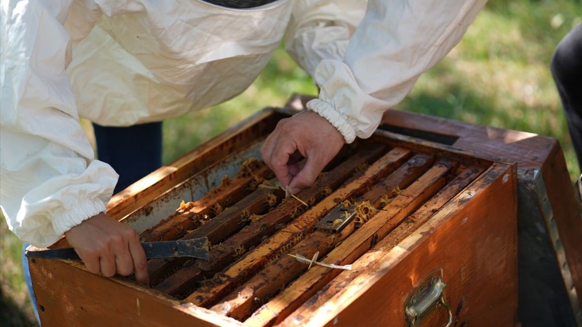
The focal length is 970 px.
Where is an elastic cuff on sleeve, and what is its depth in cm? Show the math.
Position in the image: (75, 215)
Edges: (52, 225), (103, 203)
Span in pixels = √((103 − 52)² + (225 − 203)²) = 56 px
True span ≈ 6.7 cm
Distance = focal length × true span ÷ span in pixels = 970 × 6.7 ÷ 56 = 116.1 cm
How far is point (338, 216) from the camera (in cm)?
128.6
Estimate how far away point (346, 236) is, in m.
1.268
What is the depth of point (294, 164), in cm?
140.9
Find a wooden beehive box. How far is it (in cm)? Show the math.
Position in the image: (263, 227)
Edges: (29, 262), (514, 224)
Span in pixels = √((514 − 29)² + (262 − 224)²) = 486 px
True span ≈ 64.7 cm
Distance = focal length × true span ÷ span in pixels = 970 × 64.7 ÷ 486 = 129.1 cm
